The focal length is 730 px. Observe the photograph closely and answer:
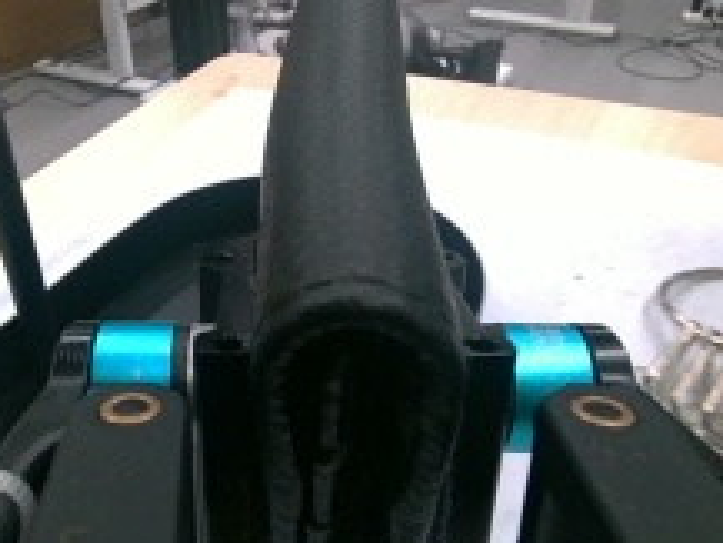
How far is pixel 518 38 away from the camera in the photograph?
2545 mm

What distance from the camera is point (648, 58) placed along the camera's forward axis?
7.800 feet

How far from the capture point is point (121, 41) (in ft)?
6.79

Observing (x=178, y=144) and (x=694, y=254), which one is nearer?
(x=694, y=254)

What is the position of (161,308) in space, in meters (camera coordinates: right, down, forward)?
(-0.088, 0.016, 0.310)

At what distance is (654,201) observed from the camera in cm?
39.6

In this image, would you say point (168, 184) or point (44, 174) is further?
point (44, 174)

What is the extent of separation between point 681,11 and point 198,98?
259.5 cm

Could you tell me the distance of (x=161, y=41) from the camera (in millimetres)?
2363

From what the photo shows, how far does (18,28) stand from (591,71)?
1785mm

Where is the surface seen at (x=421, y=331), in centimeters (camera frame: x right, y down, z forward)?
(0.5, 0.6, 7.0)

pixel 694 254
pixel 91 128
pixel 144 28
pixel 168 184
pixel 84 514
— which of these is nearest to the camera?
pixel 84 514

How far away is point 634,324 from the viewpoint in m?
0.31

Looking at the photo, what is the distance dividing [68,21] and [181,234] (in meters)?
2.33

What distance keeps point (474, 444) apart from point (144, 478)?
3.6cm

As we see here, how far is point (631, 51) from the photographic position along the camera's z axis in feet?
7.92

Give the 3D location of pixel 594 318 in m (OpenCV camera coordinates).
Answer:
(0.095, 0.020, 0.317)

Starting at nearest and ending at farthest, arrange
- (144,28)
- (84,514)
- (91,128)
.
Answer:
(84,514), (91,128), (144,28)

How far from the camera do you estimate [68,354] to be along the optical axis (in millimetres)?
86

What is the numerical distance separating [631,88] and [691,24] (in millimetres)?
605

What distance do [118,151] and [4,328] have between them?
0.22 metres

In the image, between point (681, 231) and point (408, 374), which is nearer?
point (408, 374)

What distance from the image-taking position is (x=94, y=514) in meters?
0.06
